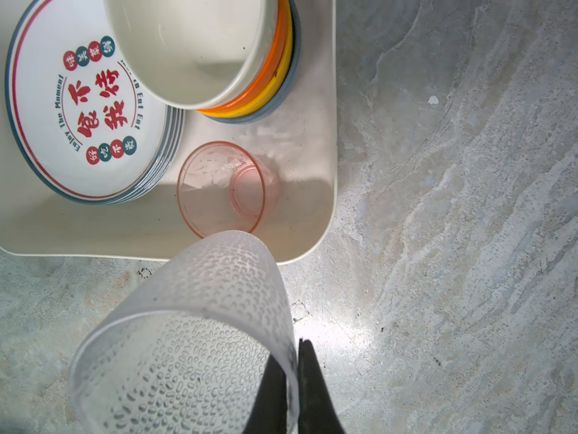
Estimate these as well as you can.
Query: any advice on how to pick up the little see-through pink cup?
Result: grip it gently by its rim or sides so it doesn't crack or slip.
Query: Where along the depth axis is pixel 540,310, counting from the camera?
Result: 22.0 cm
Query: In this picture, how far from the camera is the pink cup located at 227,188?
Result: 26.6 cm
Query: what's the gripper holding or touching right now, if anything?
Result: it looks like it's holding a clear, bumpy-textured cup by its side.
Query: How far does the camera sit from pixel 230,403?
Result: 10.5 cm
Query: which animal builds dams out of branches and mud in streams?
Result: a beaver
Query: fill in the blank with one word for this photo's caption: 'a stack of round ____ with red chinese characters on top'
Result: plates
